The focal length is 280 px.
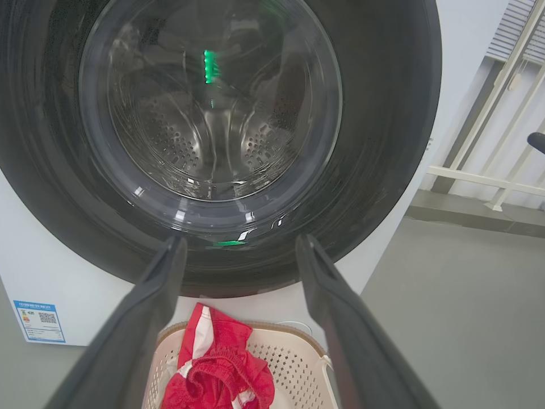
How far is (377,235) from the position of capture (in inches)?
18.84

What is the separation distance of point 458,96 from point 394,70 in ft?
0.40

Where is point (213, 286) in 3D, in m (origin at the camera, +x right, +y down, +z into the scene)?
(-0.095, 0.134, 0.435)

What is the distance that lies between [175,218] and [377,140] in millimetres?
313

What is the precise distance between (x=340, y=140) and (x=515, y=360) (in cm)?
102.6

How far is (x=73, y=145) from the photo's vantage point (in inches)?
13.56

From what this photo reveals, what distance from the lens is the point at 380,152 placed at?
37.4 centimetres

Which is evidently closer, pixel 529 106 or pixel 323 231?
pixel 323 231

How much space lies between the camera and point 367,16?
309 millimetres

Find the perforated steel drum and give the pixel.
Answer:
(211, 142)

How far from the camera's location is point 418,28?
303 millimetres

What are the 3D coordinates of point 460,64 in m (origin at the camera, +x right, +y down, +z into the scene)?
(0.232, -0.174, 0.368)

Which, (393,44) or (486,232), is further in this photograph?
(486,232)

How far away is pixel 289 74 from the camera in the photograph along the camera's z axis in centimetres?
37.0

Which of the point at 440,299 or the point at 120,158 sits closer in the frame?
the point at 120,158

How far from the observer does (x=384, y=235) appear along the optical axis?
47.9cm

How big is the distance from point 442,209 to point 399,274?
26.24 inches

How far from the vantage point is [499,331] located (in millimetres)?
1000
